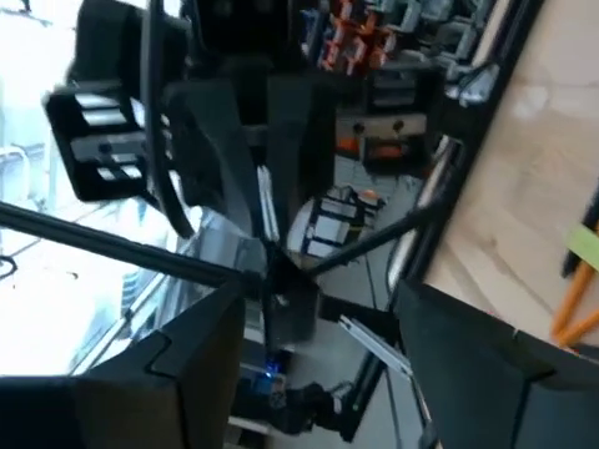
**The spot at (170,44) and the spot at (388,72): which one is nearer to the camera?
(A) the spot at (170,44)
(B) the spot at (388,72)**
B

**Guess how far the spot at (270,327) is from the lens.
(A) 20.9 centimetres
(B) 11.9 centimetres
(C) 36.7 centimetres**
B

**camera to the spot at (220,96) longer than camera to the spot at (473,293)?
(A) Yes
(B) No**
B

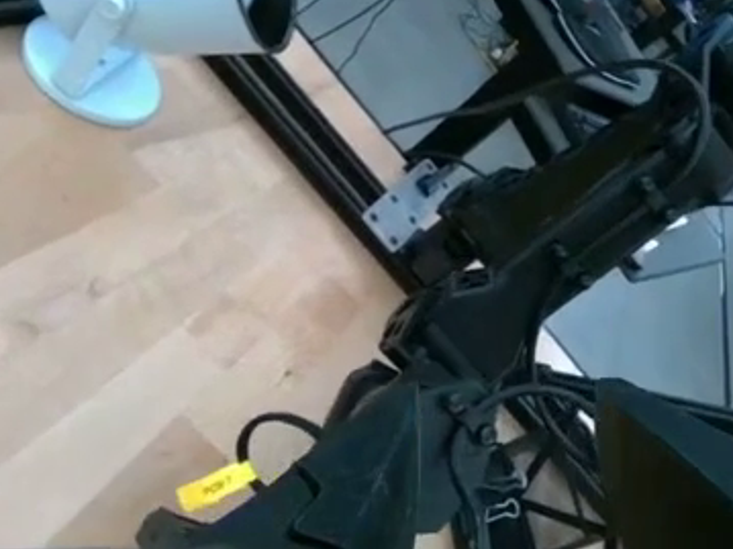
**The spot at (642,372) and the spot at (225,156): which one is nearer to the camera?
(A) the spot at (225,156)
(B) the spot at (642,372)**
A

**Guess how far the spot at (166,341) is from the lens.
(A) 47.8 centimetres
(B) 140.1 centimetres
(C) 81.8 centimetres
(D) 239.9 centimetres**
A

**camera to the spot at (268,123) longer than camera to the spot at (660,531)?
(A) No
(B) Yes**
B

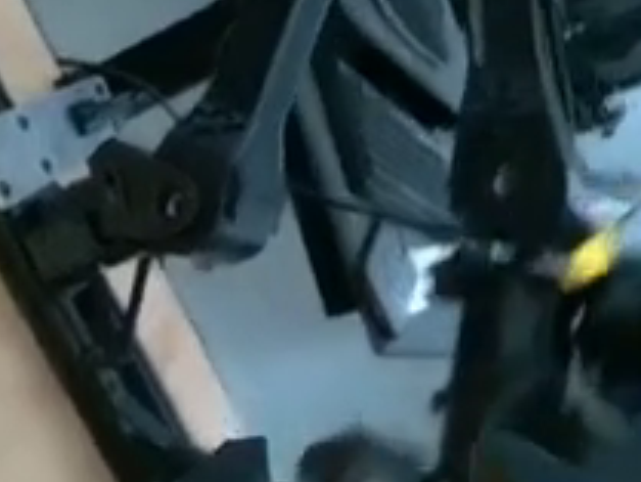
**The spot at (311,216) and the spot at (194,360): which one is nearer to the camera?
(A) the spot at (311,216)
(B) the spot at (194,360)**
B

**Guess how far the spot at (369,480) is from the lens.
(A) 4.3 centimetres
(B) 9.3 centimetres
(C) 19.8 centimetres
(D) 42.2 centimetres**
D

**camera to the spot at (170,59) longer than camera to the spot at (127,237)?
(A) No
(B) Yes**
B

